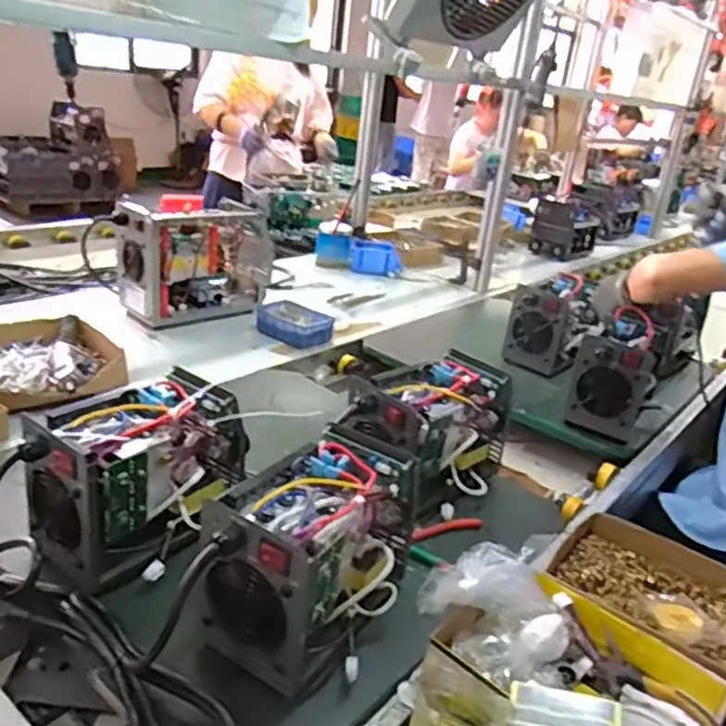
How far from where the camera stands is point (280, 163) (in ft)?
8.23

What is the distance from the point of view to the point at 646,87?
2265mm

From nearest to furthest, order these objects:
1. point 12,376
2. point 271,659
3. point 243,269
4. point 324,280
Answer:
point 271,659 < point 12,376 < point 243,269 < point 324,280

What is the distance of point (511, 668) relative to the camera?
23.02 inches

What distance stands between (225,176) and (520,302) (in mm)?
1513

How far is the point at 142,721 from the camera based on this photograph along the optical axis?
1.778ft

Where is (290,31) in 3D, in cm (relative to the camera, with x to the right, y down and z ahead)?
(-11.3, -51.5, 106.0)

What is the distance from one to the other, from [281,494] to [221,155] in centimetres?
213.3

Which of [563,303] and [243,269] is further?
[243,269]

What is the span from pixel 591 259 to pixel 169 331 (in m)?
1.64

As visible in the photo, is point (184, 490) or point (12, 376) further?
point (12, 376)

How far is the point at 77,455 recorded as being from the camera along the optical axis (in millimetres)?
626

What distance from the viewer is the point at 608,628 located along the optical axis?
66.9cm

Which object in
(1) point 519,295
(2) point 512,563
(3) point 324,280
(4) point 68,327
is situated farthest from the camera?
(3) point 324,280

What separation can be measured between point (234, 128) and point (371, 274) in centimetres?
90.7

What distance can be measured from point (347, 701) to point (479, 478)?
14.92 inches

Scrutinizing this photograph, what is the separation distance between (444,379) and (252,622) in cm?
42.6

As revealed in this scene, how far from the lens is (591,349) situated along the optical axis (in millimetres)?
1092

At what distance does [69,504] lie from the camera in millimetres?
656

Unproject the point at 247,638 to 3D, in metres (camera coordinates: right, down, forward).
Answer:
(-0.100, 0.240, 0.594)

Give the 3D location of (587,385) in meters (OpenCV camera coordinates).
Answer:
(0.378, 0.038, 1.147)

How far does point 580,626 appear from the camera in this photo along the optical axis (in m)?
0.68

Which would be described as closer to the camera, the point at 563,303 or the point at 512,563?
the point at 512,563
